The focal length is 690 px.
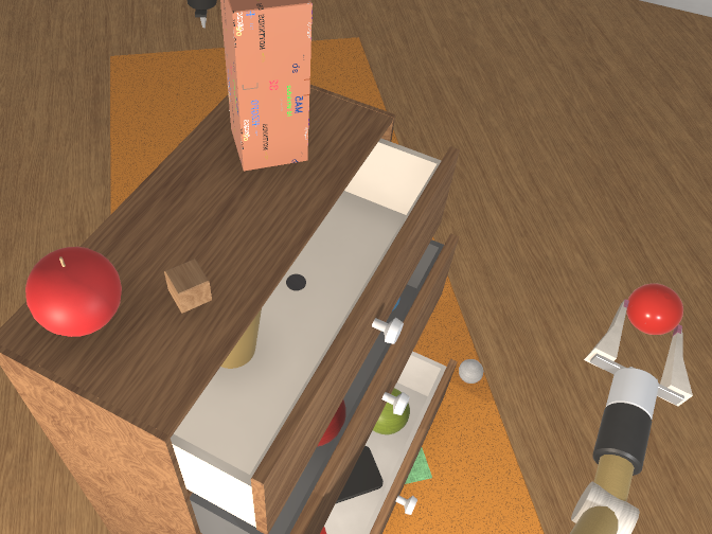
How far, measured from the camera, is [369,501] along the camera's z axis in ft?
3.536

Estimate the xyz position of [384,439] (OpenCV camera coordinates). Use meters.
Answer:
(0.046, 0.285, 1.144)

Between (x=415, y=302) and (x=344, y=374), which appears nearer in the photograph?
(x=344, y=374)

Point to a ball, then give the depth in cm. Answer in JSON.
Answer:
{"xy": [470, 371], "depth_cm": 120.3}

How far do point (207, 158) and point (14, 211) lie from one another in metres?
1.821

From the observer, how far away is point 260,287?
0.643 metres

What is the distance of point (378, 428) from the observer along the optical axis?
1108mm

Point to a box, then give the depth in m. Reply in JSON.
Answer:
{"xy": [268, 78], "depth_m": 0.652}

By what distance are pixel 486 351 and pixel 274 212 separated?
148.8 centimetres

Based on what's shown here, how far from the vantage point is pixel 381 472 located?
3.639 feet

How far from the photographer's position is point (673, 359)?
966 millimetres

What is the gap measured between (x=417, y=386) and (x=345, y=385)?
50.1 cm

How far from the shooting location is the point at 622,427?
2.856 feet

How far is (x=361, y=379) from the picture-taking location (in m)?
0.899

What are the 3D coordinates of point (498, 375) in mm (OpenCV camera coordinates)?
(415, 317, 2031)

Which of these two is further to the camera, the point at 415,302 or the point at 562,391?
the point at 562,391

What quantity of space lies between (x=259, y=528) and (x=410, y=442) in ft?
1.441

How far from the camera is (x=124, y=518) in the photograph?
0.860 metres

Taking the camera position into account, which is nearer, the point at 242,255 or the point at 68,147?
the point at 242,255

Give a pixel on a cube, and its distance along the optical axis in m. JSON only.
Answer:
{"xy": [188, 285], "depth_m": 0.601}
